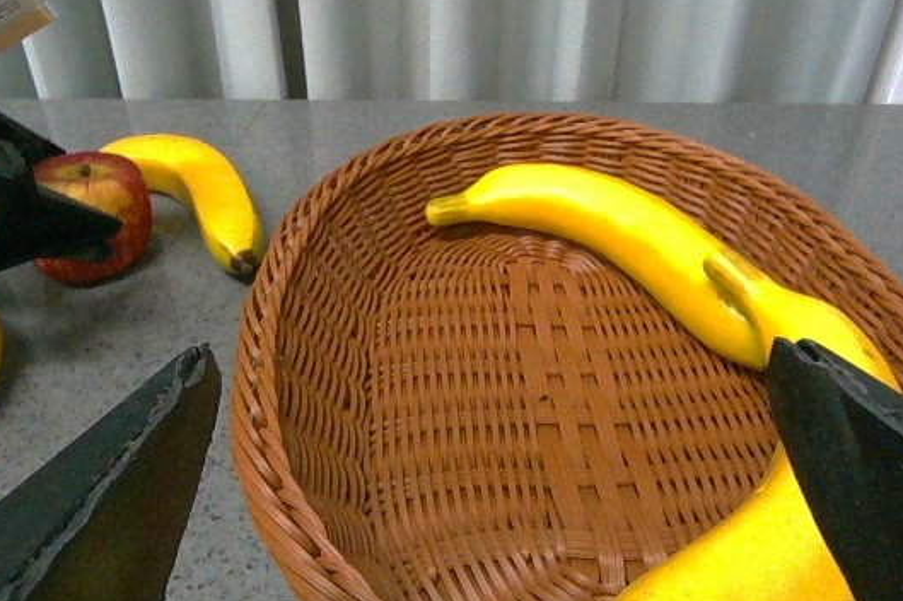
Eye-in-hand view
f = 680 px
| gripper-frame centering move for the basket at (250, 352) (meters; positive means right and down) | (-0.07, 0.09) |
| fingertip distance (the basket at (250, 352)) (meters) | 0.16 |
